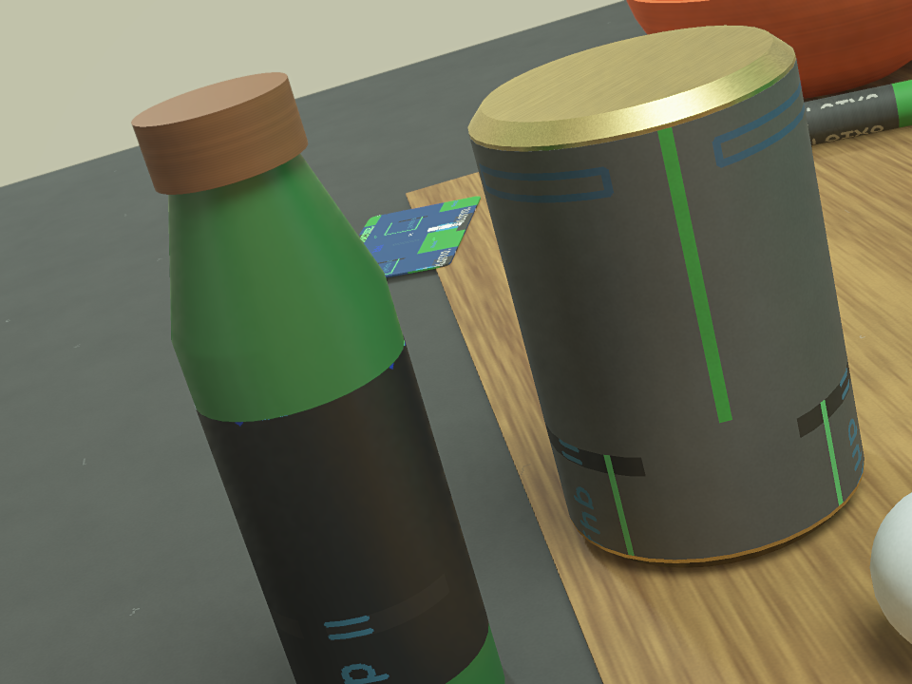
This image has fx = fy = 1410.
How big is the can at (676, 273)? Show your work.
Actual size: about 12.6 cm
Edge pixels: (618, 41), (748, 559)
Size in the image = sqrt((748 - 618)^2 + (559 - 41)^2) = 534 px
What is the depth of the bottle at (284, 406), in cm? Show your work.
Actual size: about 4.2 cm
Edge pixels: (204, 431), (413, 367)
Size in the image = sqrt((413 - 204)^2 + (431 - 367)^2) = 219 px
Depth = focal length * actual size / size in the image = 1410 * 4.2 / 219 = 27.0 cm
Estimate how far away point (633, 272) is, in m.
0.295
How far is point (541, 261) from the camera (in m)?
0.306
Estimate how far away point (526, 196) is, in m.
0.300
